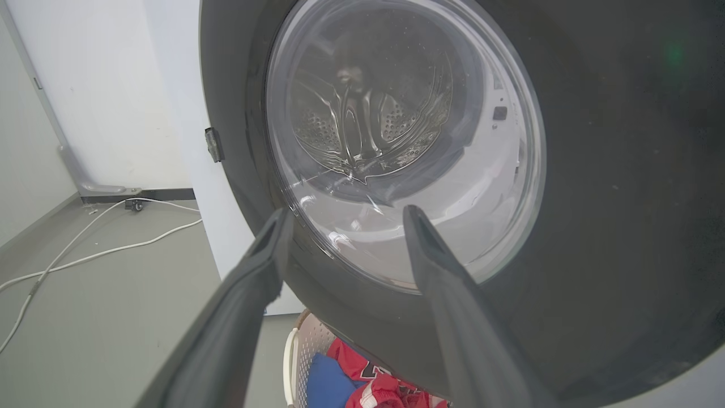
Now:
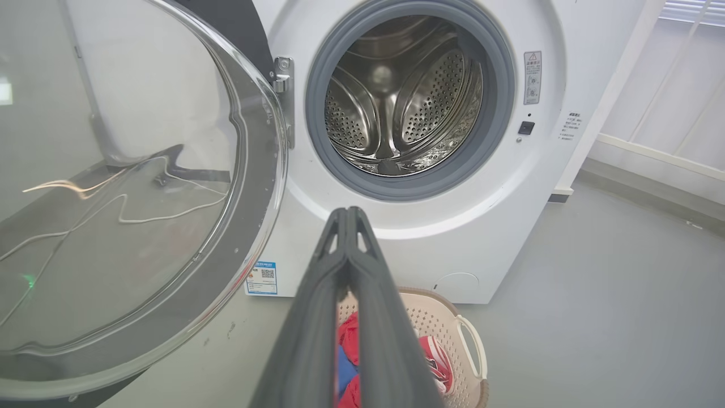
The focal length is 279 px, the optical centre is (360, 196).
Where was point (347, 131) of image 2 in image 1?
[325, 135]
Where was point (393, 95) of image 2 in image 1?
[367, 94]
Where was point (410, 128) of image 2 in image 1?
[388, 126]
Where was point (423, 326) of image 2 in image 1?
hidden
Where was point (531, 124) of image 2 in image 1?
[504, 109]
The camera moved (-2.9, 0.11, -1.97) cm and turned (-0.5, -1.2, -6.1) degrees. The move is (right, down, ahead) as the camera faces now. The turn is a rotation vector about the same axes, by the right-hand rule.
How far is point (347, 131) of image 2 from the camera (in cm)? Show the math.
Match in image 1: (325, 135)
Lens distortion: small
Corrected for the turn = (325, 135) rotated by (0.5, 1.2, 6.1) degrees = (338, 130)
Parallax in x = 338 − 347 = -9 px, too small to triangulate
Depth by eye ≈ 86.1 cm
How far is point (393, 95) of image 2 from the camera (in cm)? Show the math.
Match in image 1: (367, 94)
Lens distortion: small
Corrected for the turn = (367, 94) rotated by (0.5, 1.2, 6.1) degrees = (384, 93)
Parallax in x = 384 − 393 = -9 px, too small to triangulate
Depth by eye ≈ 81.1 cm
